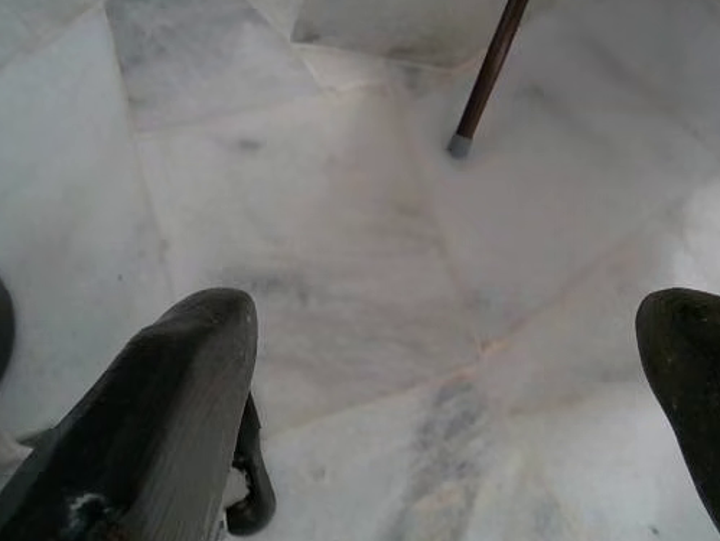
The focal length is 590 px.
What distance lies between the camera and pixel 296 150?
2.199 feet

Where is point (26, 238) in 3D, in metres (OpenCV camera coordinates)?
(-0.372, -0.036, 0.653)

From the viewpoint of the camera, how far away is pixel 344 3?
692 mm

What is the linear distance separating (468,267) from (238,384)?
57.6 centimetres

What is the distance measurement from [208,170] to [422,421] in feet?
1.201

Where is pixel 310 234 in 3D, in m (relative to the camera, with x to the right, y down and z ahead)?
(-0.056, -0.041, 0.656)

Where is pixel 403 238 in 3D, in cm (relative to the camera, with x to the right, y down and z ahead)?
(4.7, -3.6, 65.5)

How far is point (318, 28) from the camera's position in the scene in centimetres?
68.9

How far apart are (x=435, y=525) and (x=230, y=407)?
591 mm

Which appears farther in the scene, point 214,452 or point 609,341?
point 609,341

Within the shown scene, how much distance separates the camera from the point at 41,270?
0.650 metres

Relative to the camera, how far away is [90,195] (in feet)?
2.169

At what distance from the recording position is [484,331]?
0.644 metres

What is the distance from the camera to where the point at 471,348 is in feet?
2.103

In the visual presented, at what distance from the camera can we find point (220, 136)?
0.672m

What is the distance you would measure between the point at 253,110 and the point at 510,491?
507 millimetres

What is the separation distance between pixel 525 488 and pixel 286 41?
1.866ft

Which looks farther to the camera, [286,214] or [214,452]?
[286,214]

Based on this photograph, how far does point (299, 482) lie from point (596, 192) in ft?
1.498

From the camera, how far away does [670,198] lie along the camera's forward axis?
26.36 inches

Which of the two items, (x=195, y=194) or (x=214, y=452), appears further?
(x=195, y=194)
